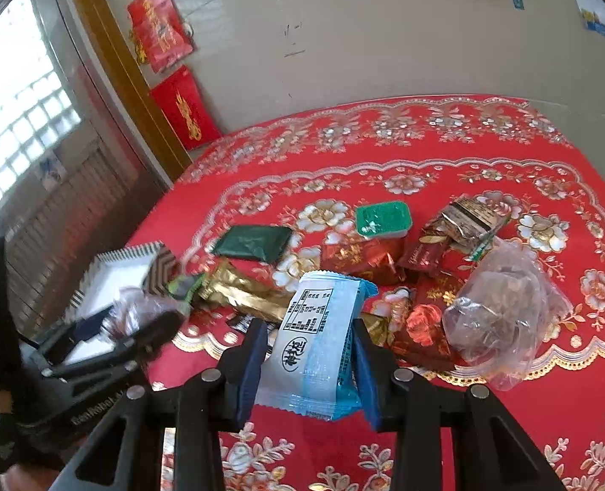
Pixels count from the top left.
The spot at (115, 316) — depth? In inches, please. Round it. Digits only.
6
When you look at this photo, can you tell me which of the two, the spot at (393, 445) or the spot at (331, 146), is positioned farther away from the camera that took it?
spot at (331, 146)
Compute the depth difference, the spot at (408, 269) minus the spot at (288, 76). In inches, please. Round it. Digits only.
-14
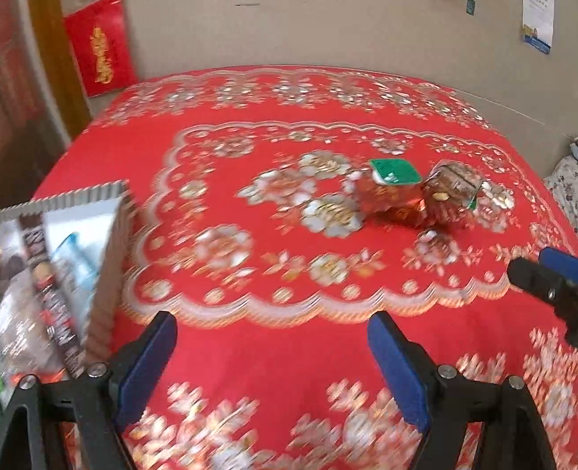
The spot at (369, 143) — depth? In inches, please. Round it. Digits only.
13
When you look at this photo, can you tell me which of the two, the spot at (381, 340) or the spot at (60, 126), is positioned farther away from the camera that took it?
spot at (60, 126)
